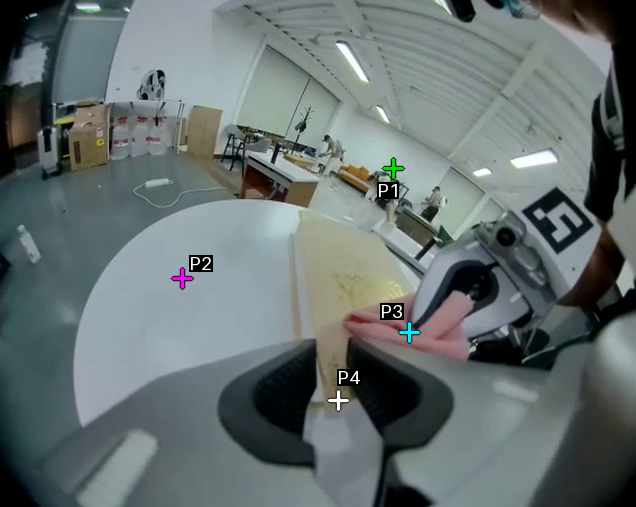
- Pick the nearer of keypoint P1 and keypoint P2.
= keypoint P2
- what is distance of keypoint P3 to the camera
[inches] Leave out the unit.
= 4.1
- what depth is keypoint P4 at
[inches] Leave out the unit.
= 3.8
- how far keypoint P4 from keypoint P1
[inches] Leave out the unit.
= 251.4
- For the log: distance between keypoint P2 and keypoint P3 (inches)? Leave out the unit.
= 8.4
